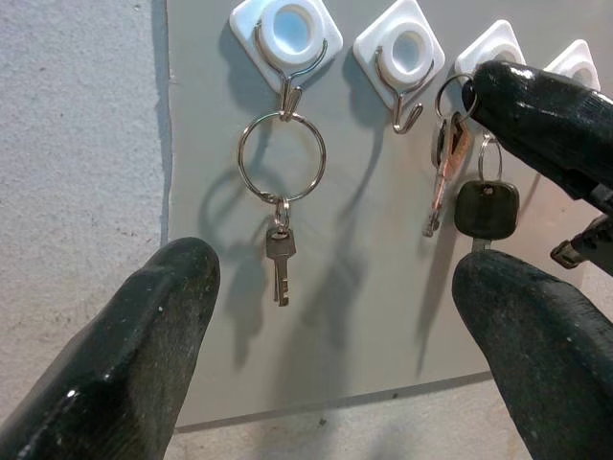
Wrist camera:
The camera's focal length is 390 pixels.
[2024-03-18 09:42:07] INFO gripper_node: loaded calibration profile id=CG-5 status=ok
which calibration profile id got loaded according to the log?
the log says calibration profile CG-5 was loaded.
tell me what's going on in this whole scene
a grey panel against a rough pale surface has a row of white hooks along it, and several keys are hanging there. one of the hooks is empty. black gripper fingers reach in from the sides, and one dark finger is right by a key ring on the right.
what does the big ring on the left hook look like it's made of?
shiny silver metal
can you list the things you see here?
there are some keys on rings, white hooks with metal wire, a grey panel, a rough pale wall and black gripper fingers.
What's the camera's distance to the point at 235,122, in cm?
About 17.4 cm.
